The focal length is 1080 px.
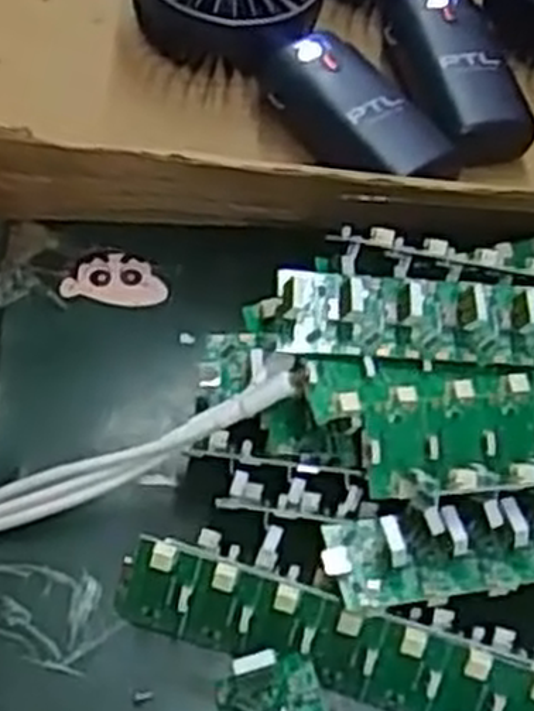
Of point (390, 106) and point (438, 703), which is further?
point (390, 106)

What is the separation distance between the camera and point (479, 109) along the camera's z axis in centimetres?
45.9

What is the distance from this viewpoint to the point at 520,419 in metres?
0.357

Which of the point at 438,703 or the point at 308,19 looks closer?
the point at 438,703

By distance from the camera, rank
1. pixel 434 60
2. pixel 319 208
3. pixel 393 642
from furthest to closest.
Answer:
pixel 434 60, pixel 319 208, pixel 393 642

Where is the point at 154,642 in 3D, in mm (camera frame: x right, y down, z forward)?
(-35, 89, 344)

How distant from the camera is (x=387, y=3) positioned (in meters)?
0.500

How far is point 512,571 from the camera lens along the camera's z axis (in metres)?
0.333

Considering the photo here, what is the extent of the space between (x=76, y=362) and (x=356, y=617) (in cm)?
14.3

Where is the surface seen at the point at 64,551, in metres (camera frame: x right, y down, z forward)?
(-0.067, 0.064, 0.360)

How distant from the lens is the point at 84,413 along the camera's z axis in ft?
1.254

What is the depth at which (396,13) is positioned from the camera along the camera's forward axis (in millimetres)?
494

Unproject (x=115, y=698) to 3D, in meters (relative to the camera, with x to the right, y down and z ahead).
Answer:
(-0.046, 0.103, 0.331)

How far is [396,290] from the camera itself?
14.41 inches

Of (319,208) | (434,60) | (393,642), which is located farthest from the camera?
(434,60)

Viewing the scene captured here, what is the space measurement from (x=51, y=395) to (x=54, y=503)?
1.96 inches

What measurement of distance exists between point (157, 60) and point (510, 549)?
279 mm

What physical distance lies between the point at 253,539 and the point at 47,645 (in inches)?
2.82

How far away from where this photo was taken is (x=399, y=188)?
40.2cm

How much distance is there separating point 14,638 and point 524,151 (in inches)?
11.53

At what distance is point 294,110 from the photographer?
460mm

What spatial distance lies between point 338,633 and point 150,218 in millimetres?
186

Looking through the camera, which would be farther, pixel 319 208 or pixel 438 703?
pixel 319 208
